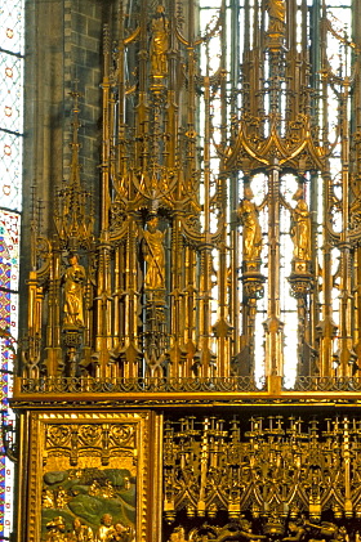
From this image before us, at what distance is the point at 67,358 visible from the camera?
21.4 meters

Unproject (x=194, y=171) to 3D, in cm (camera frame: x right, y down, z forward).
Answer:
(13, -92, 2173)

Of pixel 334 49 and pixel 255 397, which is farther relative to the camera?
pixel 334 49

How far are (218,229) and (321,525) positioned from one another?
2.92 metres

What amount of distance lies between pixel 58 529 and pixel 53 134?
19.2 feet

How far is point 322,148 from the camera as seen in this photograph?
2168cm

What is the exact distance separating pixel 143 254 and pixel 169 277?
3.26 feet

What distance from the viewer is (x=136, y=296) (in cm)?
2138

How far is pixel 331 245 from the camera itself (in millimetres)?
21413

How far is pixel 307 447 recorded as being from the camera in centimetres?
2108

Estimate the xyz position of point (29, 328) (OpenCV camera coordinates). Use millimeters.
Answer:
(-1389, 533, 21412)

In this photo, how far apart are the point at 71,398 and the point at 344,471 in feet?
8.38

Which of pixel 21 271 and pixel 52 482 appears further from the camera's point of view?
pixel 21 271

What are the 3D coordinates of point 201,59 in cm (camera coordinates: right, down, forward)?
(24, -239, 2641)

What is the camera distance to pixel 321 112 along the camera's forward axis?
23459 millimetres

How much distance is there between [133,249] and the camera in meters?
21.5

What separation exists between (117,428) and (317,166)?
121 inches

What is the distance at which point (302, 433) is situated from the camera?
69.3 ft

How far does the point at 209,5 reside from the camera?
26.5 meters

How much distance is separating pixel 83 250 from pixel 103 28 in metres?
3.06
